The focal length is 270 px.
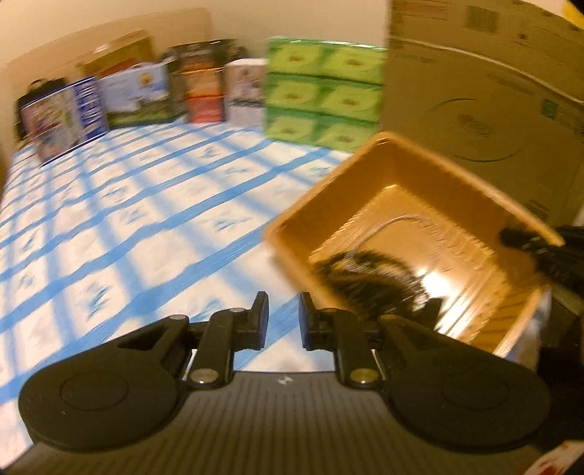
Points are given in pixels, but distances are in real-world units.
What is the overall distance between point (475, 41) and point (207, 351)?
504 millimetres

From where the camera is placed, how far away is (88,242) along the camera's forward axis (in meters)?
0.35

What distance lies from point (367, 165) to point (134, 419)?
343mm

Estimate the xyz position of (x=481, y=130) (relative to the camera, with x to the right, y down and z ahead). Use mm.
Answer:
(328, -169, 348)

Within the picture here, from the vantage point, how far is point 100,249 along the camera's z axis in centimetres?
34.2

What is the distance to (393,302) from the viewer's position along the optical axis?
0.25 metres

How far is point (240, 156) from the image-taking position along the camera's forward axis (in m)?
0.56

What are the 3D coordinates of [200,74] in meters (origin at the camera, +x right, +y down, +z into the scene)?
(-0.246, -0.452, 0.666)

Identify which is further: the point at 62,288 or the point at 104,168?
the point at 104,168

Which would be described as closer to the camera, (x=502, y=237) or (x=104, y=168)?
(x=502, y=237)

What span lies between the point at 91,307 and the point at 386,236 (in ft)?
1.24

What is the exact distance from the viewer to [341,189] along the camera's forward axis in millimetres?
328

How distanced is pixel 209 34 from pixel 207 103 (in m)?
1.32

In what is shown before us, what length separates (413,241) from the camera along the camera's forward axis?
299 mm

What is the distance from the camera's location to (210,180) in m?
0.49

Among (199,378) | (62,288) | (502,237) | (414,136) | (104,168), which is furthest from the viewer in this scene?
(104,168)

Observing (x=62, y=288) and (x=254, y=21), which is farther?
(x=254, y=21)

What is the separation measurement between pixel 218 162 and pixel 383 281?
41.5cm

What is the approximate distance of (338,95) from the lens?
0.52m

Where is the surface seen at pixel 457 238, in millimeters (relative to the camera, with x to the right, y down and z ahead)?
(204, 9, 279)

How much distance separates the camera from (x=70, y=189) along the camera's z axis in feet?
1.57

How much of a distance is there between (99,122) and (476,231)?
3.445 ft

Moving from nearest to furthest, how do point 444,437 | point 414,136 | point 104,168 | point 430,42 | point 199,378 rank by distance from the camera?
point 444,437
point 199,378
point 430,42
point 414,136
point 104,168
